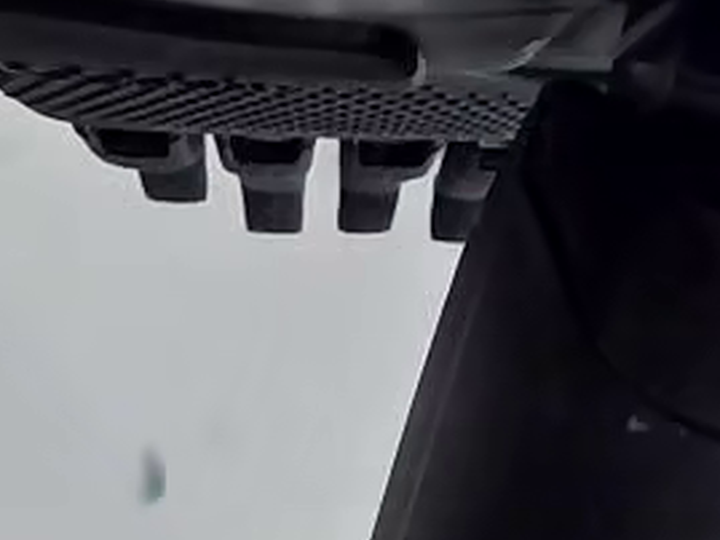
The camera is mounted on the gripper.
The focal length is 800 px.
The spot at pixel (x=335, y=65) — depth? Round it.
6 centimeters.

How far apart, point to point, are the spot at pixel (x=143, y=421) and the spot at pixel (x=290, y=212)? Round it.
The distance is about 58 centimeters.

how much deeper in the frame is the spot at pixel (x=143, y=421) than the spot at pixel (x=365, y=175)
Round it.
My estimate is 57 centimeters.

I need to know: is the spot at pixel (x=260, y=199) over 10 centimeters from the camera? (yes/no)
Yes

